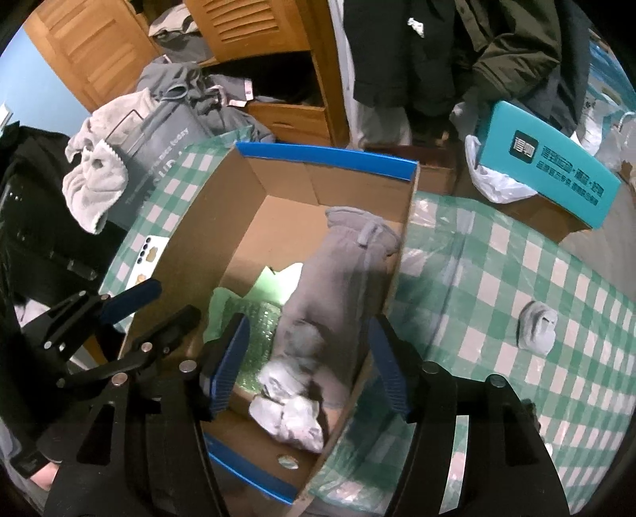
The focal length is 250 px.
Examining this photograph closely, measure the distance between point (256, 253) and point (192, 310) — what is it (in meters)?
0.194

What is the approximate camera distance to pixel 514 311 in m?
0.212

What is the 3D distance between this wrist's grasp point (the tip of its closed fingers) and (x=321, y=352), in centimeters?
9.7

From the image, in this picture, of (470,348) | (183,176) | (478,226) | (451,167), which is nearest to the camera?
(470,348)

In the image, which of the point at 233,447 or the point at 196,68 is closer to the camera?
the point at 233,447

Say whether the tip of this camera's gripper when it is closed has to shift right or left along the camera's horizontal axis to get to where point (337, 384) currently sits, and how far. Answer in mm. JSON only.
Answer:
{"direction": "right", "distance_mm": 27}

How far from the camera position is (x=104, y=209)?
0.360 meters

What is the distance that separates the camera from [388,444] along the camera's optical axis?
0.611 ft

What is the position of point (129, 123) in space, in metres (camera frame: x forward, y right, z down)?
(0.443, -0.467, -0.348)

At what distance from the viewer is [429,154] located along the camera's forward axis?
0.596m

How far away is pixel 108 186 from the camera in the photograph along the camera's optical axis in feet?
1.169

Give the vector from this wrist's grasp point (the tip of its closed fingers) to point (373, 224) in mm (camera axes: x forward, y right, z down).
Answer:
(94, 60, -67)

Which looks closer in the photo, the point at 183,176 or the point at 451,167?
the point at 183,176

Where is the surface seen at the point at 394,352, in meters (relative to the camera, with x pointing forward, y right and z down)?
(0.082, 0.032, 0.035)

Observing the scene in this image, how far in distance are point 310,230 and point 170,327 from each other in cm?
23.1

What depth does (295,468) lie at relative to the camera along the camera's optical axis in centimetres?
16.4

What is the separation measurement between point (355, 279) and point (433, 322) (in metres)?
0.097

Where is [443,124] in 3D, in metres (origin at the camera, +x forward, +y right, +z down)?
(0.622, 0.440, -0.429)

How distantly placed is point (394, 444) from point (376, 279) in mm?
179

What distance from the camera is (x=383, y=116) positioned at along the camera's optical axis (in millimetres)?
594

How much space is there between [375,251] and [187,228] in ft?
0.679

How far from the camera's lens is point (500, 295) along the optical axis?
22.3 centimetres

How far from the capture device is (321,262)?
0.249 metres

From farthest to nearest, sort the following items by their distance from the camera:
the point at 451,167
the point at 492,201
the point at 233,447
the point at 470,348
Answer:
the point at 451,167
the point at 492,201
the point at 470,348
the point at 233,447

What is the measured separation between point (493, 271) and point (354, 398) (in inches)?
8.95

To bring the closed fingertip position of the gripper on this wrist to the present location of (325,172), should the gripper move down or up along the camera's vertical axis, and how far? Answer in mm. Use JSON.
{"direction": "up", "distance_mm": 132}

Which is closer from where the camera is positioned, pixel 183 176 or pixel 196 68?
pixel 183 176
